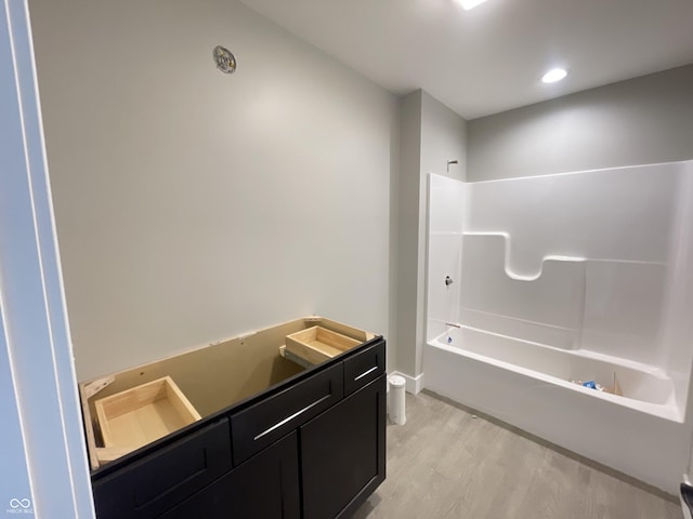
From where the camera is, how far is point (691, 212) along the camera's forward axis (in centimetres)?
187

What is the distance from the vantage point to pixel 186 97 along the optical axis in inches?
50.3

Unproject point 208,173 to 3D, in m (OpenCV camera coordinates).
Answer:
(-0.65, -0.41, 1.36)

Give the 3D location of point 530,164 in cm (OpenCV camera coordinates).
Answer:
(169, -87, 266)

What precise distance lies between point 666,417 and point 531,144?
86.1 inches

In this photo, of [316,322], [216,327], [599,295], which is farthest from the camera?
[599,295]

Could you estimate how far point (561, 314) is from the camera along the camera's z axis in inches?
96.3

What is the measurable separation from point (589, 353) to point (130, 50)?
346 cm

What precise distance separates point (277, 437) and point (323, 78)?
77.0 inches

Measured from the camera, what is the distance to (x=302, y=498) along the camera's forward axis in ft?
3.73

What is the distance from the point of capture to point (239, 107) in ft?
4.75

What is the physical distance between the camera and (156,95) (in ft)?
3.94

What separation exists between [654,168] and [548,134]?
0.78 metres

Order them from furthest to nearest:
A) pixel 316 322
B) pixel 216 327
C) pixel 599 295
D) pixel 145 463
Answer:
pixel 599 295 → pixel 316 322 → pixel 216 327 → pixel 145 463

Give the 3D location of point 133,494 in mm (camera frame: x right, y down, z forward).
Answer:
(-535, 592, 727)

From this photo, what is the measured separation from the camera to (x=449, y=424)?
7.10 ft

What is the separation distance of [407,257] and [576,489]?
1.74 metres

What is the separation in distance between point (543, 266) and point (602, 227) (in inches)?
19.6

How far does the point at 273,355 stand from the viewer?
5.39 ft

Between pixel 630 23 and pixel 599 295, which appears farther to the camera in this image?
pixel 599 295

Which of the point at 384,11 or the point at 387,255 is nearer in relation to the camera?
the point at 384,11

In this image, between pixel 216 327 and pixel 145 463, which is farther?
pixel 216 327

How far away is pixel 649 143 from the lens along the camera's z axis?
2145mm
